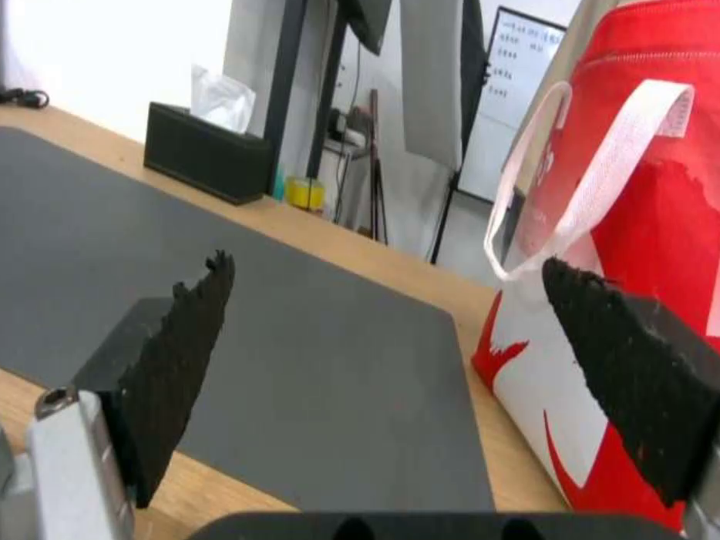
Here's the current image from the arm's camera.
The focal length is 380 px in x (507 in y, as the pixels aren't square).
(1) What is the depth value of the spot at (532, 503)?
Solution: 13.3 inches from the camera.
(2) What is the depth value of the spot at (250, 49)?
Solution: 37.0 inches from the camera.
(3) What is the depth value of the spot at (260, 55)?
Solution: 38.8 inches from the camera.
(4) What is the depth value of the spot at (48, 325)?
Solution: 12.1 inches from the camera.
